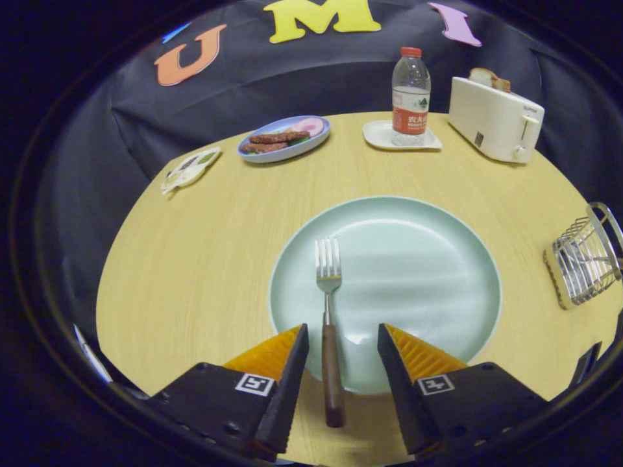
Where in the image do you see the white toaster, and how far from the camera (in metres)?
(494, 119), 0.189 metres

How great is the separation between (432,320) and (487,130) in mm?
373

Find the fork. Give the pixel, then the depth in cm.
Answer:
[329,311], 16.7 cm

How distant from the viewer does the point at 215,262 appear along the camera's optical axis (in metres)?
0.251

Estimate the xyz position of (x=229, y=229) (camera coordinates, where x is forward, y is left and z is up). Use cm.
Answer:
(28.5, 11.9, 0.6)

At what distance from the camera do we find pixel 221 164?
444mm

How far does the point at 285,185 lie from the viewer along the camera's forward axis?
32.3 centimetres

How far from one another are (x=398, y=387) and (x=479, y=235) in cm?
21.8

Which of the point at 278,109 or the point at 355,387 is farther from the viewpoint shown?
the point at 278,109

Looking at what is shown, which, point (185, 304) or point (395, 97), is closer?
point (185, 304)

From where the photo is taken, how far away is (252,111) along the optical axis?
579 mm

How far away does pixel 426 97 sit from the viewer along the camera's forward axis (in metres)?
0.226

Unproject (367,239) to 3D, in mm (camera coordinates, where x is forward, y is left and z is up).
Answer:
(216, -59, -7)

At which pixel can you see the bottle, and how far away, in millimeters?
(411, 96), 228 millimeters

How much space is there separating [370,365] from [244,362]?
0.108 m

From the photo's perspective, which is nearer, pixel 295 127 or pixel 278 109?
pixel 295 127

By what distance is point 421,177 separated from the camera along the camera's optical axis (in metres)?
0.271

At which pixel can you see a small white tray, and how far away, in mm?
[379, 135], 368 mm

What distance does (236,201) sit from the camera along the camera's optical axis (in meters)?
0.326

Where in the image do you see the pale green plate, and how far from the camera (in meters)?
[418,272], 0.179 meters

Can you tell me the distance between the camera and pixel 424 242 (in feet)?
0.643

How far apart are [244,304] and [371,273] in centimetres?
13.8

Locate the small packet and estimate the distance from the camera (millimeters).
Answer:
(190, 168), 439 millimeters
